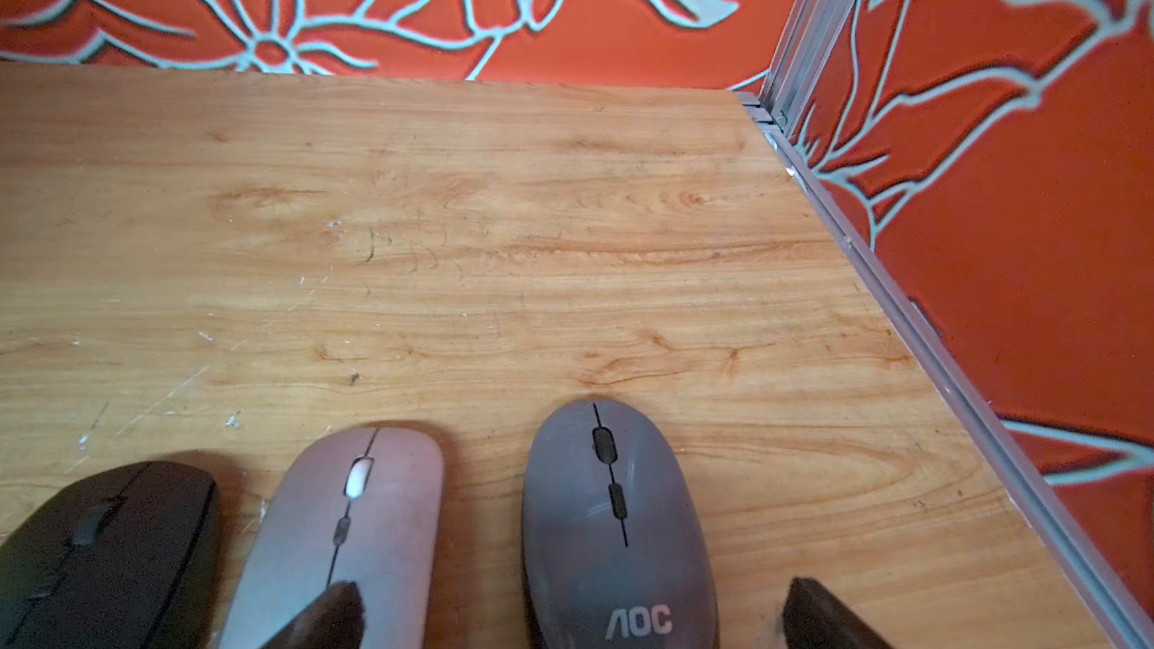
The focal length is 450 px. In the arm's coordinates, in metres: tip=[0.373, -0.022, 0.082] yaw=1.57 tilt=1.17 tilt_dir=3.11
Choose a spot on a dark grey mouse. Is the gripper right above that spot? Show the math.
Dark grey mouse: at (619, 556)
Where the gripper would land: (567, 644)
Error right in the image ≈ 0.016 m
Error up in the image ≈ 0.022 m
Image right, in the arm's axes = (cos(yaw), sin(yaw)) = (cos(1.57), sin(1.57)) = (0.001, 1.000)
Image up, in the arm's axes = (-sin(yaw), cos(yaw)) = (-1.000, 0.001)
Move = error right × image right + error up × image up = 0.016 × (0.001, 1.000) + 0.022 × (-1.000, 0.001) = (-0.022, 0.016) m
Target = tip + move = (0.373, -0.022) + (-0.022, 0.016) = (0.351, -0.006) m
Length of the move = √((-0.022)² + 0.016²) = 0.027 m
Lined up (within 0.02 m)? 0.027 ≥ 0.02, so no
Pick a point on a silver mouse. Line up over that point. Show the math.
Silver mouse: at (357, 514)
Where the gripper would land: (567, 644)
Error right in the image ≈ -0.069 m
Error up in the image ≈ 0.034 m
Image right, in the arm's axes = (cos(yaw), sin(yaw)) = (cos(1.57), sin(1.57)) = (0.001, 1.000)
Image up, in the arm's axes = (-sin(yaw), cos(yaw)) = (-1.000, 0.001)
Move = error right × image right + error up × image up = -0.069 × (0.001, 1.000) + 0.034 × (-1.000, 0.001) = (-0.034, -0.069) m
Target = tip + move = (0.373, -0.022) + (-0.034, -0.069) = (0.339, -0.091) m
Length of the move = √((-0.034)² + (-0.069)²) = 0.077 m
Lined up already (within 0.02 m)? 0.077 ≥ 0.02, so no
